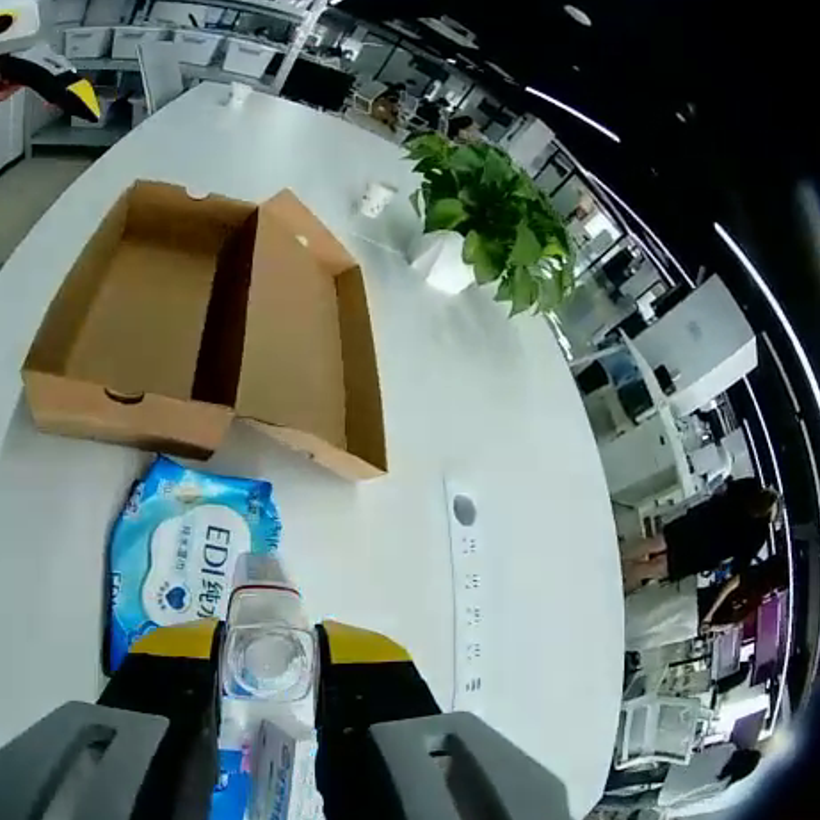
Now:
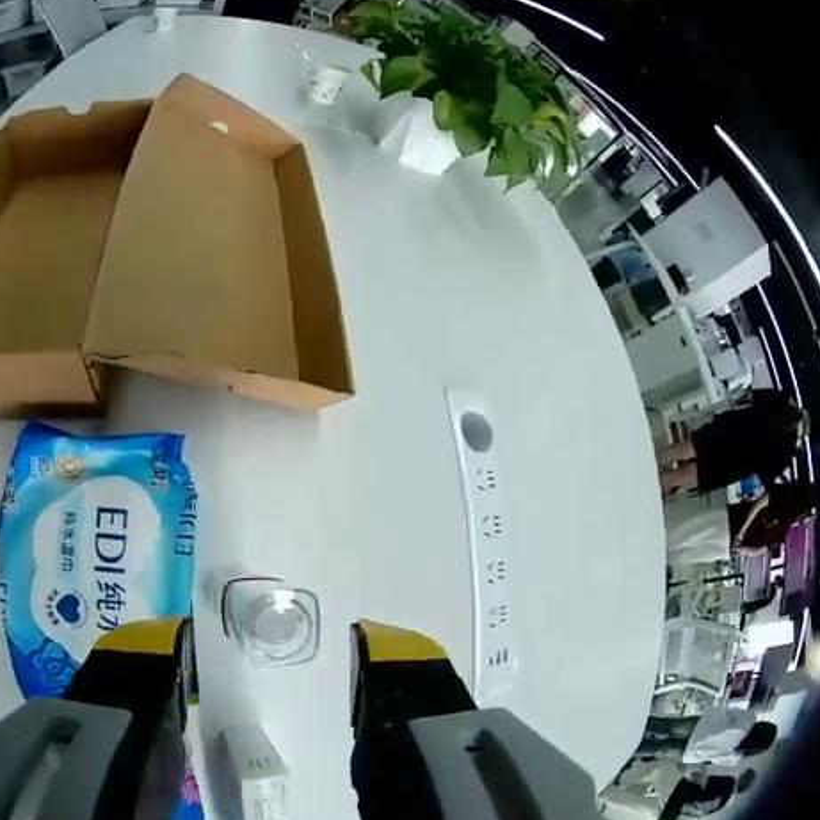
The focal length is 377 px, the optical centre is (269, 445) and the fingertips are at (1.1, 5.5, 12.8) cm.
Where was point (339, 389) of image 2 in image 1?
[379, 467]
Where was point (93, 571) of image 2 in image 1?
[200, 572]
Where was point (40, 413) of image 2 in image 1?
[158, 447]
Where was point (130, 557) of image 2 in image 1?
[229, 565]
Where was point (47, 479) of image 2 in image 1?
[167, 499]
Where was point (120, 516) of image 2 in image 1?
[224, 534]
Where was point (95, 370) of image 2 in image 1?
[230, 426]
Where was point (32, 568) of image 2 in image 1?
[148, 564]
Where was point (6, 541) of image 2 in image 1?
[122, 541]
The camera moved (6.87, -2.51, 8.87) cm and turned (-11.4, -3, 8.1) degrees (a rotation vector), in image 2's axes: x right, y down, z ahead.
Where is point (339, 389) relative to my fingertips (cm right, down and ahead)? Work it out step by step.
Match in image 1: (379, 467)
Lens distortion: small
With the camera's turn undone = (379, 467) rotated by (11.4, 3, -8.1) degrees = (399, 374)
Parallax in x = 399 − 339 = 60 px
Pixels from centre = 399 − 269 = 130 px
Depth = (focal length × move right − pixels from centre × move ahead) / parallax = (377 × 6.87 − 130 × 8.87) / 60 = (2589.99 − 1153.1) / 60 = 1436.89 / 60 = 23.9 cm
Right of the camera = (x − centre x) × depth / focal length = (339 − 269) × 23.9 / 377 = 4.4 cm
Down from the camera = (y − centre y) × depth / focal length = (389 − 445) × 23.9 / 377 = -3.6 cm
Offset = (right, down, depth) − fingertips = (4.4, -3.6, 23.9) − (1.1, 5.5, 12.8) = (3.3, -9.1, 11.1) cm
Would closing now pinch that exact spot? no
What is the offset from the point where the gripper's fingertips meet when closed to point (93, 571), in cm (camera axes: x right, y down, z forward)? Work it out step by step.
Match in image 1: (200, 572)
Lens distortion: too large to triangulate
Estimated depth ≈ 17.8 cm
Right of the camera ≈ -9.5 cm
Down from the camera ≈ 6.8 cm
Offset = (right, down, depth) − fingertips = (-9.5, 6.8, 17.8) − (1.1, 5.5, 12.8) = (-10.6, 1.3, 5.0) cm
Would closing now pinch that exact spot? no
